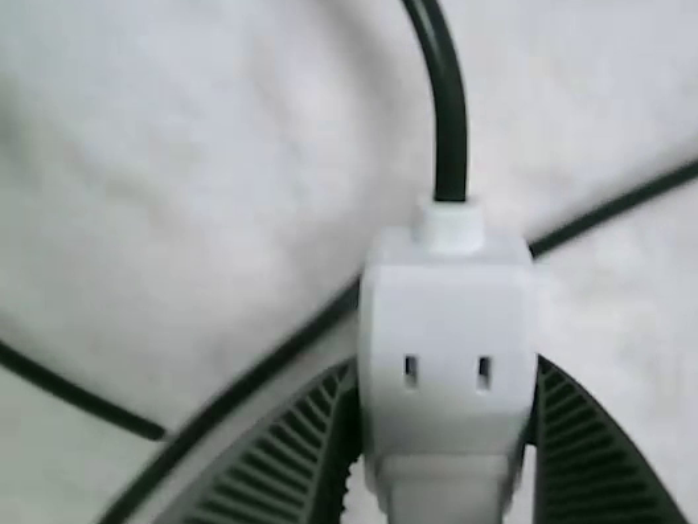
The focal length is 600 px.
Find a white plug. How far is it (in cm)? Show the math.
Position in the image: (444, 461)
Edges: (361, 394), (533, 394)
Span in the image = 533 - 361 = 172 px
Actual span ≈ 3.0 cm
Distance from the camera = focal length · actual span / span in the image = 600 · 3.0 / 172 = 10.5 cm
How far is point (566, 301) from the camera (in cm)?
13.4
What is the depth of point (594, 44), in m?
0.115
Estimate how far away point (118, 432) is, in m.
0.150
